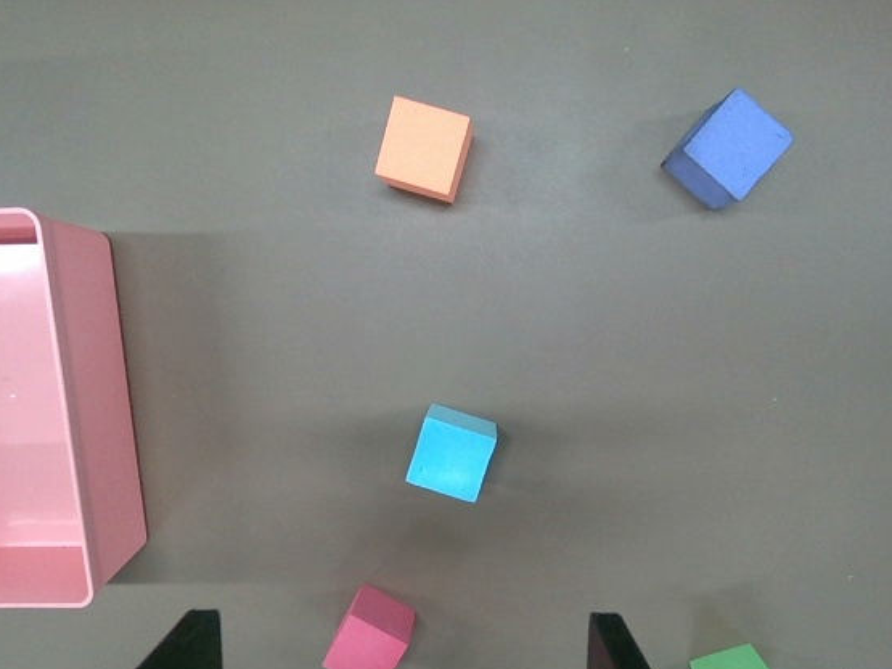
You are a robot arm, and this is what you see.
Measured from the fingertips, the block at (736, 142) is 0.448 m away.
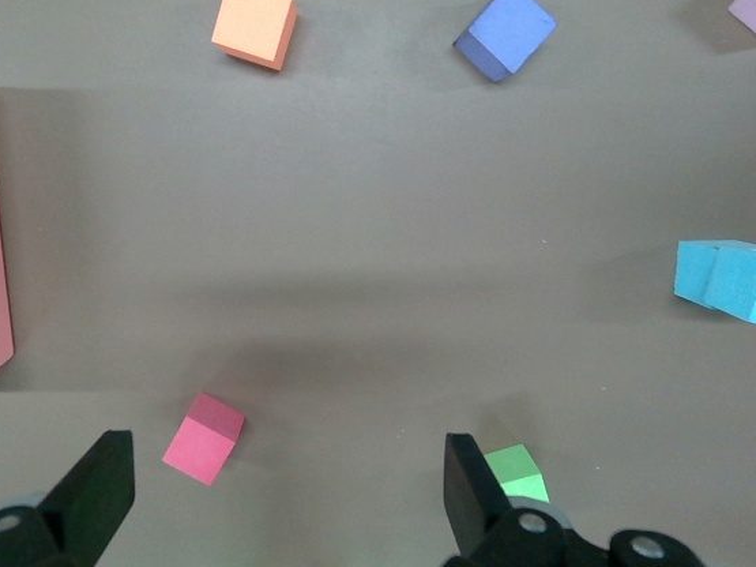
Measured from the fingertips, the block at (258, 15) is 0.417 m away.
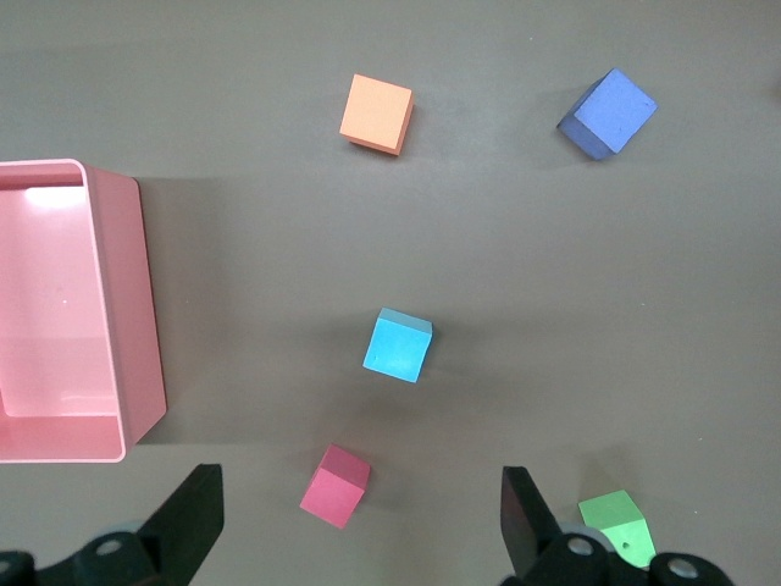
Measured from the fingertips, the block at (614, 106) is 0.448 m away.
